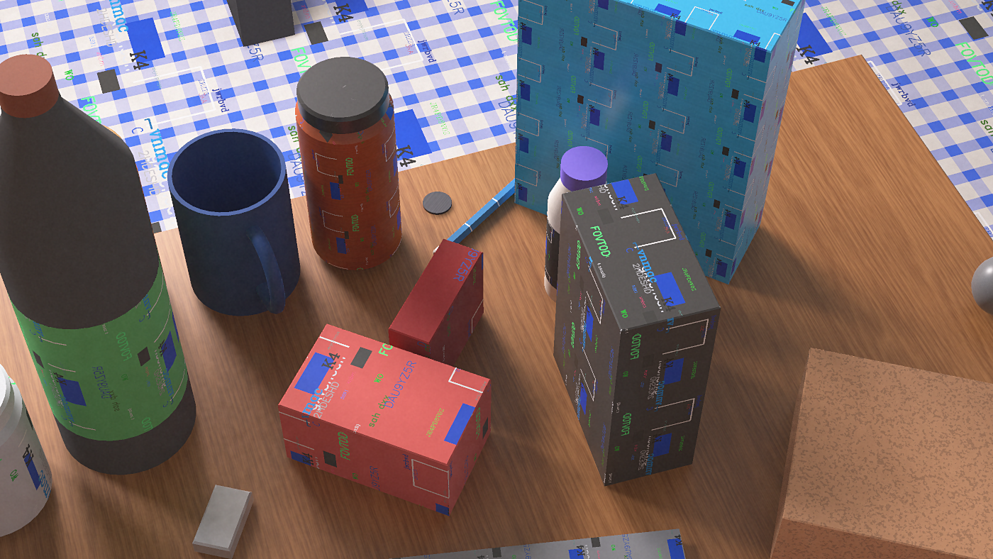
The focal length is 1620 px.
Of the box located at x=386, y=418 and the pencil located at x=482, y=213, which has the smaller depth? Answer in a sentence.
When the box located at x=386, y=418 and the pencil located at x=482, y=213 are compared by distance to the camera, the closer is the box.
The jar located at x=349, y=162 is how far from the camera? Answer in a sentence.
The distance between the lens and the jar located at x=349, y=162 is 104.7 centimetres.
How far does point x=237, y=384 lie from the point of view of this shot? Answer in a sentence.
The estimated depth of point x=237, y=384 from the camera is 107.9 centimetres.
Which sits in front relative to the camera, point x=561, y=30 or point x=164, y=223? Answer in a sentence.
Depth-wise, of point x=561, y=30 and point x=164, y=223, the nearer is point x=561, y=30.
ok so point x=110, y=462 and point x=98, y=192, which one is further away from the camera in this shot
Answer in a sentence.
Between point x=110, y=462 and point x=98, y=192, the greater distance from the camera belongs to point x=110, y=462.
How far is point x=567, y=308 from where the picture was taken? Answer in a sentence.
Measured from the camera, point x=567, y=308 is 102.1 centimetres away.
In this image, is point x=818, y=264 over 160 centimetres away from the camera?
no
How far apart are the pencil located at x=482, y=213 and the jar located at x=349, y=162 in real space, point to point? Answer in a sentence.
Measured in 3D, the distance from the pencil located at x=482, y=213 to the jar located at x=349, y=162 is 14.7 centimetres.
